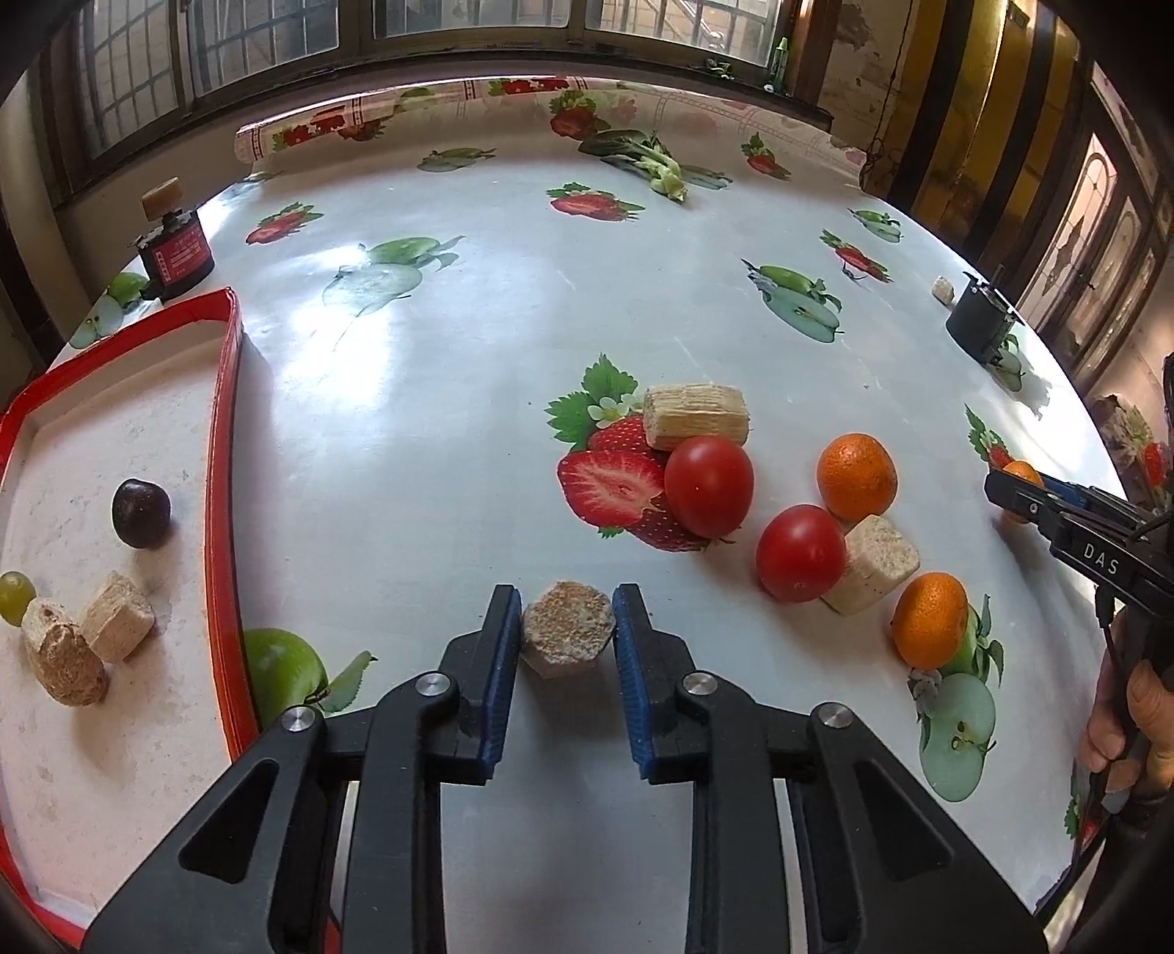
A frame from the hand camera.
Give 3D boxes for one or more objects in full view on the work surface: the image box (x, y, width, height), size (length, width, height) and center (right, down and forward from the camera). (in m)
1. red tomato: [756, 504, 91, 98], [0.028, 0.025, 0.028], [0.068, 0.028, 0.136] m
2. red tomato: [664, 435, 90, 104], [0.028, 0.027, 0.026], [0.039, 0.006, 0.149] m

